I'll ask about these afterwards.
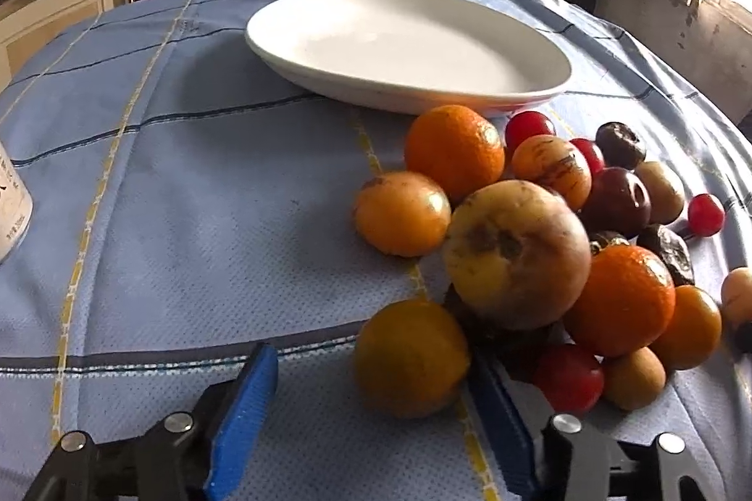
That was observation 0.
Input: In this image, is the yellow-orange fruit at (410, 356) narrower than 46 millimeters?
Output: yep
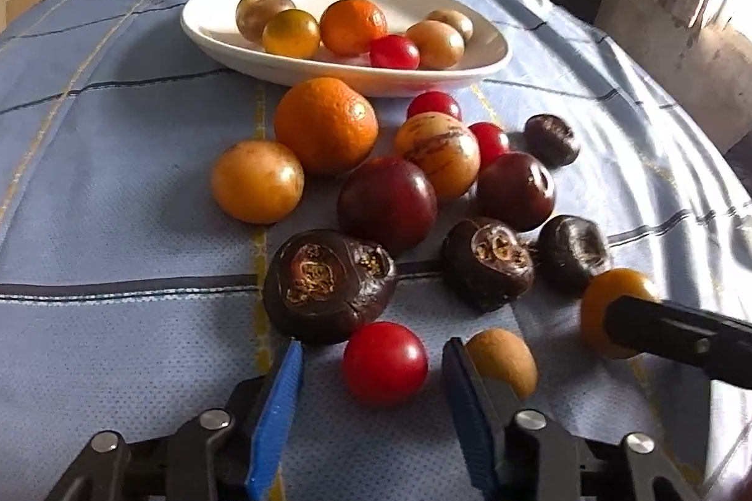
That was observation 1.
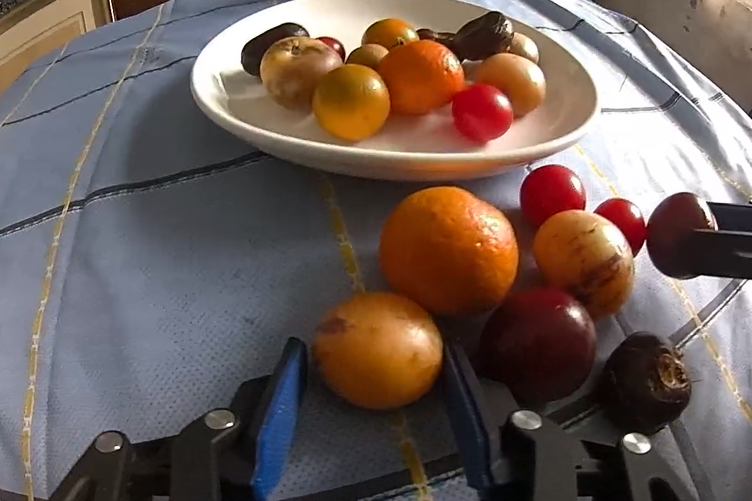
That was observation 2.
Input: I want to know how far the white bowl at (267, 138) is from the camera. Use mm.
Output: About 143 millimeters from the camera.
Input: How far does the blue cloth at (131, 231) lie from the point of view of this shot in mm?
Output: Somewhere near 161 millimeters.
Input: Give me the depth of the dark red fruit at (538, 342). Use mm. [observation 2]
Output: 102 millimeters from the camera.
